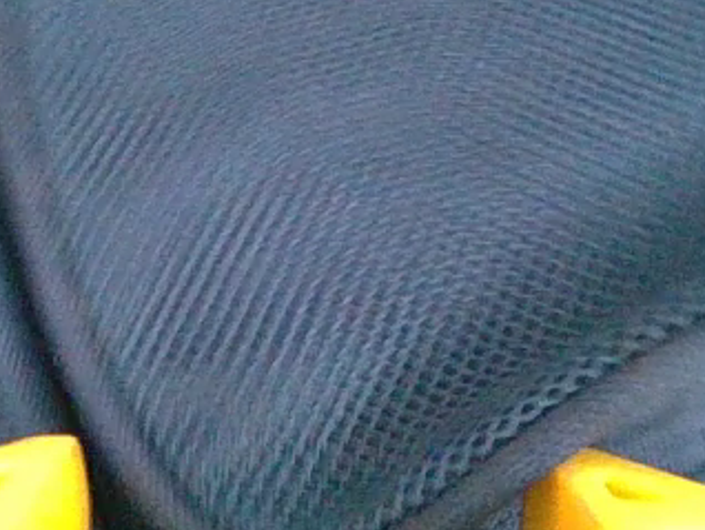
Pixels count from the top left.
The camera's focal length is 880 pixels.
Question: From the camera, how far is point x=668, y=94? Tell me briefly.
Answer: 11.9 centimetres, roughly.

Question: From the camera, how far is point x=21, y=484? Tell me briefly.
Answer: 8.0 centimetres, roughly.

Question: From the camera, how far is point x=320, y=7? Tell me briefly.
Answer: 12.4 centimetres, roughly.

Question: From the camera, how far is point x=3, y=504? Tell me briefly.
Answer: 7.7 centimetres, roughly.

Question: From the camera, how far is point x=406, y=36? Tell me briefly.
Answer: 12.3 centimetres, roughly.

